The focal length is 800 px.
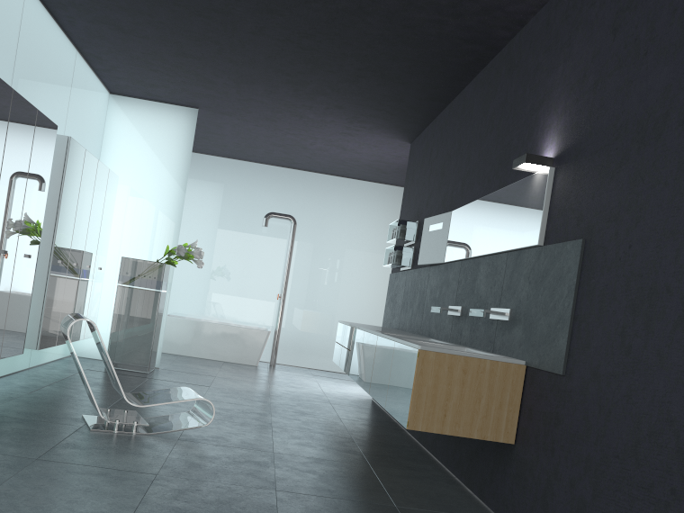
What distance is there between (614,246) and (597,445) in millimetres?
1053

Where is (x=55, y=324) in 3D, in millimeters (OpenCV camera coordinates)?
(-3119, 739, 8611)

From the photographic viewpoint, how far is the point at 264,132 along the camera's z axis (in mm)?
12623

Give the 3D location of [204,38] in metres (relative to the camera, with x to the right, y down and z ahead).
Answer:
(-1.41, -2.24, 8.36)

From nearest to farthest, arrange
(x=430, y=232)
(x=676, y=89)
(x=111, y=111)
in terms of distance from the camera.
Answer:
(x=676, y=89) → (x=430, y=232) → (x=111, y=111)

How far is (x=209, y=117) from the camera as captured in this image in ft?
39.7

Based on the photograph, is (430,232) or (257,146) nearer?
(430,232)

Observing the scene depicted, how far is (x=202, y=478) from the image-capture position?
518 cm

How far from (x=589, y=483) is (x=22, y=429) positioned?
406 cm

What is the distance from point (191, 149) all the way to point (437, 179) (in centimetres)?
397

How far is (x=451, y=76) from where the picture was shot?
8.40 meters

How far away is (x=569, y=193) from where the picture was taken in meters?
5.08

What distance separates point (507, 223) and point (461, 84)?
114 inches

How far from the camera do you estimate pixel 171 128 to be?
11525 mm

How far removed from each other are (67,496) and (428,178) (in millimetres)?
6629

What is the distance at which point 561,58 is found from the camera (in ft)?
18.6

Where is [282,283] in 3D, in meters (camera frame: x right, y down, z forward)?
(-1.10, 0.51, 14.68)

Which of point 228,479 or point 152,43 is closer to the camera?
point 228,479

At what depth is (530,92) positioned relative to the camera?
6.28m

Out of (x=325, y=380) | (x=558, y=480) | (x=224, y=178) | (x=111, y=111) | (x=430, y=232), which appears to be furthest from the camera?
(x=224, y=178)

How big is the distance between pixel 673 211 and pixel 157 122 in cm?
901

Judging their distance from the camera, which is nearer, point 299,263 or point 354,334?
point 354,334

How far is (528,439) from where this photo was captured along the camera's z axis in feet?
16.5
